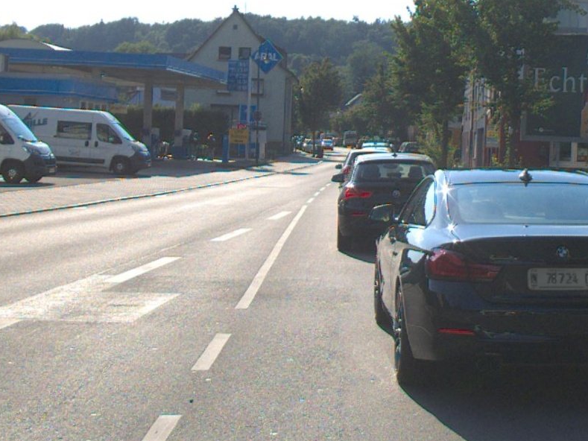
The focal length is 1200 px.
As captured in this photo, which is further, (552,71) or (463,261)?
(552,71)

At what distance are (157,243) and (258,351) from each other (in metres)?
10.3

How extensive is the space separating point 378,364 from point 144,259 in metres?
8.81

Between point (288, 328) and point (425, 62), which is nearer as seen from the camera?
point (288, 328)

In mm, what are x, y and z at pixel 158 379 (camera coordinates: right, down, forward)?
(-906, 1012, 8251)

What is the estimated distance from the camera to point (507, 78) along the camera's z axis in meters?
30.6

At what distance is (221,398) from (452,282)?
1.64 metres

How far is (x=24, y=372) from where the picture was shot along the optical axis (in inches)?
338

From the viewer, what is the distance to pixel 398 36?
4666cm

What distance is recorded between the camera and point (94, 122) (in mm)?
49298

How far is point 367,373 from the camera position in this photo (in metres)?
8.34

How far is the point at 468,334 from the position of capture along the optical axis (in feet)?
22.5

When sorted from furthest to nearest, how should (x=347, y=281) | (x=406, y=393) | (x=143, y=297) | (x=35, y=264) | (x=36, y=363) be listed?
1. (x=35, y=264)
2. (x=347, y=281)
3. (x=143, y=297)
4. (x=36, y=363)
5. (x=406, y=393)

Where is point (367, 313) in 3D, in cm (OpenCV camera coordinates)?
(70, 84, 1135)

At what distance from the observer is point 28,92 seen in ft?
173

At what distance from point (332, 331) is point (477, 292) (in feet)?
11.6

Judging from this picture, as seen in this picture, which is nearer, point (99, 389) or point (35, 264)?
point (99, 389)

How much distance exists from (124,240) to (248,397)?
1259 centimetres

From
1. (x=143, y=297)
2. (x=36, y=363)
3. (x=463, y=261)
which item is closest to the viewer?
(x=463, y=261)

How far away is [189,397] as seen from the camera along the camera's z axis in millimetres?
7595

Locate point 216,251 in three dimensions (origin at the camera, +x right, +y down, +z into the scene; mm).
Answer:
(-1144, 430, 18118)

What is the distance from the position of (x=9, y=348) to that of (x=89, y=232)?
12187 mm

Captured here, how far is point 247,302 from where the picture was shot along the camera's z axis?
12.2 m
